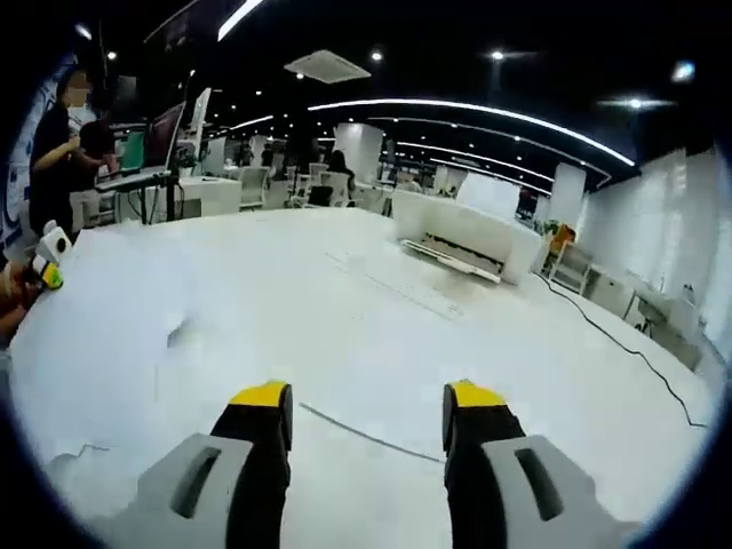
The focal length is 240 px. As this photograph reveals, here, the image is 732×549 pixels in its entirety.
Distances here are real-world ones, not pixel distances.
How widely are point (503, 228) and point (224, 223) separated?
0.714 meters

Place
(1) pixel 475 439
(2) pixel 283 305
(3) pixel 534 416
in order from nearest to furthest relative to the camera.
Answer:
(1) pixel 475 439 < (3) pixel 534 416 < (2) pixel 283 305

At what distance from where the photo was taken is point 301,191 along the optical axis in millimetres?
4301

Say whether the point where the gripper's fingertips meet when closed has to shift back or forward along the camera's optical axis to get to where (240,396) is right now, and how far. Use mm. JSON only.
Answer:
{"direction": "back", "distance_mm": 45}

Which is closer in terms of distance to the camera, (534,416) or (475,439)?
(475,439)

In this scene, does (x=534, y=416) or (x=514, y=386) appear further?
(x=514, y=386)

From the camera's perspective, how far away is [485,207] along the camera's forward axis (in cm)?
74.1

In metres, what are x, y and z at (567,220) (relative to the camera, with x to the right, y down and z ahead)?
(4.045, -1.154, 3.479)

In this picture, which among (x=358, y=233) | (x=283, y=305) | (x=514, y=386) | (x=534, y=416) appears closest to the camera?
(x=534, y=416)

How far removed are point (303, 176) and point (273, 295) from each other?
14.515 ft

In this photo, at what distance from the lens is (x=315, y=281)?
0.355 metres

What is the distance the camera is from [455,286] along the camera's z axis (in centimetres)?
44.5

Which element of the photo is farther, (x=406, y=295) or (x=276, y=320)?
(x=406, y=295)

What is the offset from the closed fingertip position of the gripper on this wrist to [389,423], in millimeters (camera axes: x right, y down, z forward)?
(6, 57, 32)

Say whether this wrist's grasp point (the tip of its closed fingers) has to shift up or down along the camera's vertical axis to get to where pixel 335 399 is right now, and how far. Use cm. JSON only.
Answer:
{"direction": "down", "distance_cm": 4.2}

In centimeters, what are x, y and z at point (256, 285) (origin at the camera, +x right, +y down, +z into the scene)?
(-15.3, 1.1, 31.1)

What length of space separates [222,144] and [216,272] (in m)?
3.875

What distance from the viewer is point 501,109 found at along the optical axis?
8.495 ft

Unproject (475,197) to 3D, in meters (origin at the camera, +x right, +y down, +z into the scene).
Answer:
(0.389, -0.288, 0.767)

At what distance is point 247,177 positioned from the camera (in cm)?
238.0

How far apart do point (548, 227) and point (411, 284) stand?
3.119m

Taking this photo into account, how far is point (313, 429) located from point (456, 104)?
14.244 feet

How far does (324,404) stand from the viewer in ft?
0.547

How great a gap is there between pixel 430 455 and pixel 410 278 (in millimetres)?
333

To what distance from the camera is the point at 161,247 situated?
1.166 feet

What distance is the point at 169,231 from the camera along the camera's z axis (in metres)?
0.440

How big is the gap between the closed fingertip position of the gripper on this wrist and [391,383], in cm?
8.4
